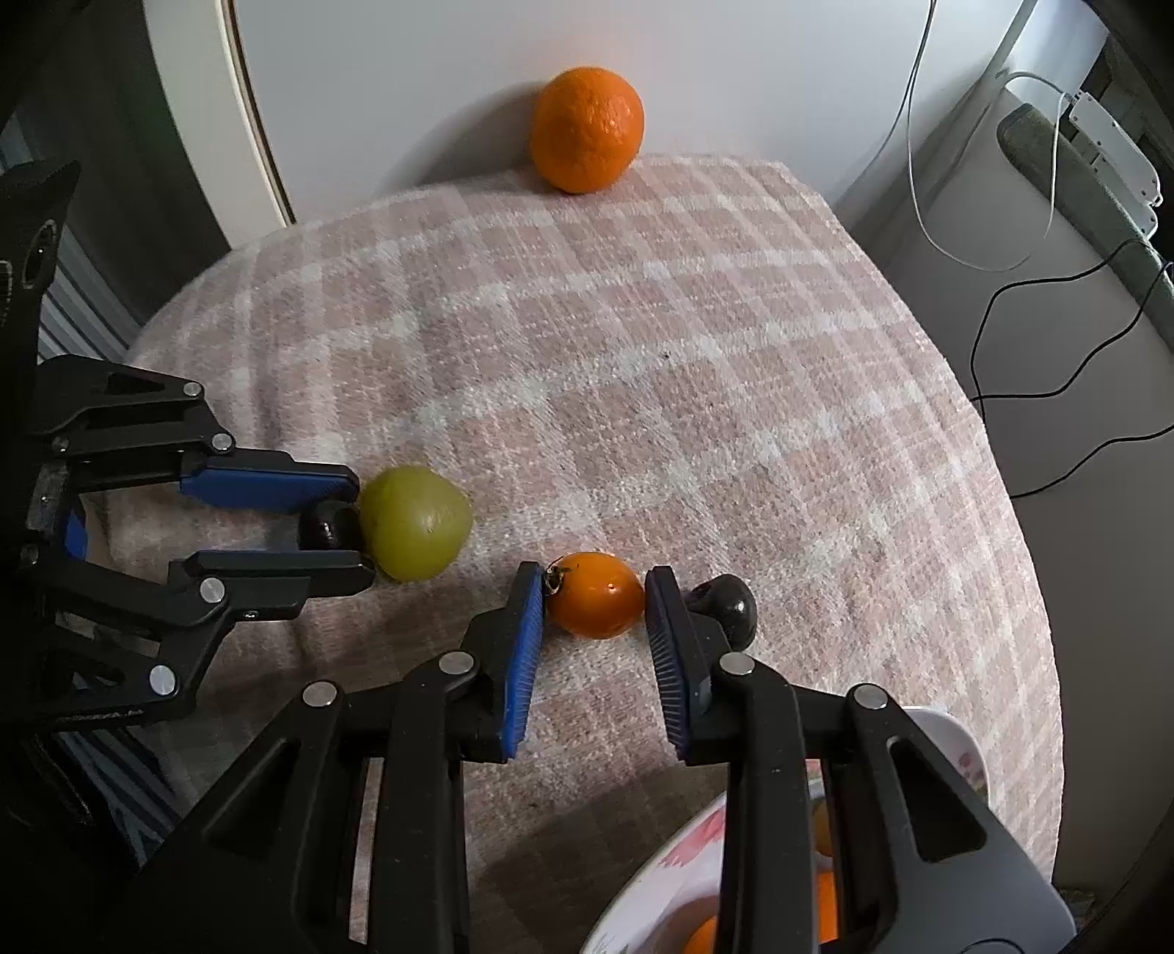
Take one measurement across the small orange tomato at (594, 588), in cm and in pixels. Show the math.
Physical size ≈ 2.4 cm
Edge pixels: (594, 552), (594, 638)
Size in the image = 638 - 552 = 86 px
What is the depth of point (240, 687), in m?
0.105
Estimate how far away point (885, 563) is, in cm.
15.7
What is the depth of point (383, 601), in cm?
12.7
